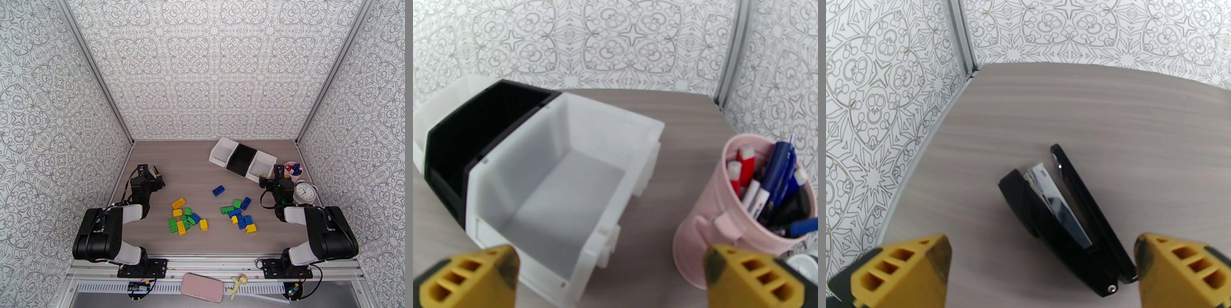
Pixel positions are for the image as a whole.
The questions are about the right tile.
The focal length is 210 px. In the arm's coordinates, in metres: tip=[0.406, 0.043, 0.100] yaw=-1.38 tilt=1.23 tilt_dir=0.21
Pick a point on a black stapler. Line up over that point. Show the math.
Black stapler: at (1063, 223)
Spot straight below the gripper: (1047, 276)
Error right in the image ≈ 0.015 m
Error up in the image ≈ 0.042 m
Image right, in the arm's axes = (cos(yaw), sin(yaw)) = (cos(-1.38), sin(-1.38)) = (0.190, -0.982)
Image up, in the arm's axes = (-sin(yaw), cos(yaw)) = (0.982, 0.190)
Move = error right × image right + error up × image up = 0.015 × (0.190, -0.982) + 0.042 × (0.982, 0.190) = (0.044, -0.007) m
Goal = tip + move = (0.406, 0.043) + (0.044, -0.007) = (0.450, 0.036) m
Distance to move = √(0.044² + (-0.007)²) = 0.045 m
Already lined up (within 0.02 m)? 0.045 ≥ 0.02, so no
